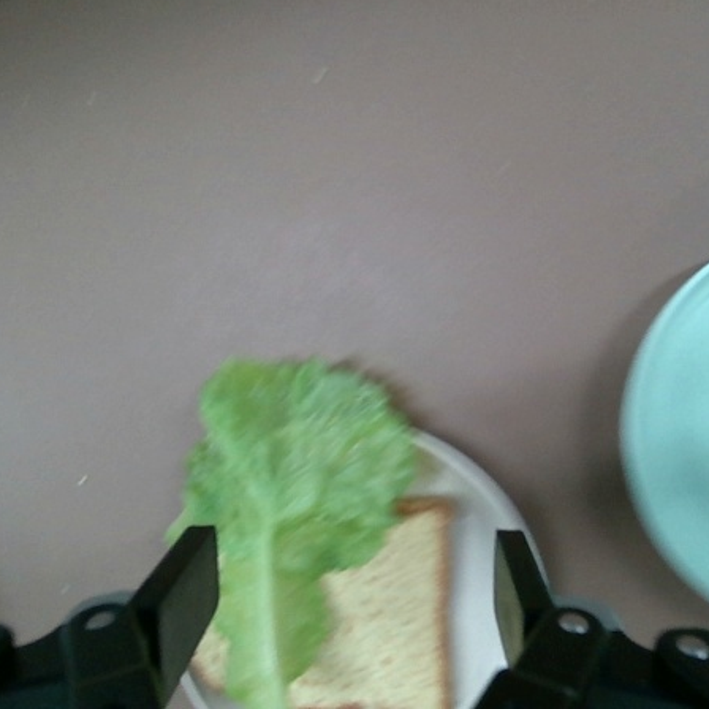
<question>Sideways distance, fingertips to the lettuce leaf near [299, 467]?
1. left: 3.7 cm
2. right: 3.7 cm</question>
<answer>1. left: 3.7 cm</answer>
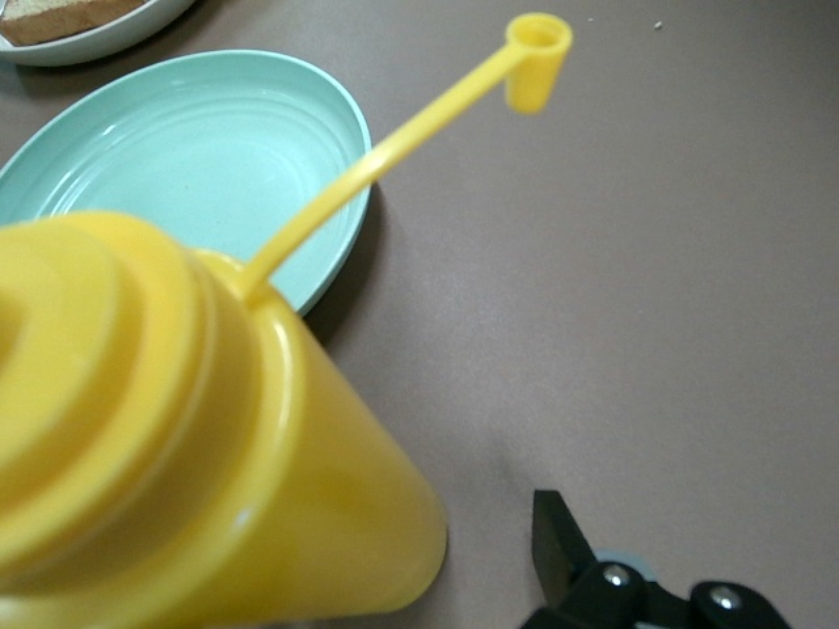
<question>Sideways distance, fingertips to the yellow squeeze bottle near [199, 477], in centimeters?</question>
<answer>left: 1.1 cm</answer>
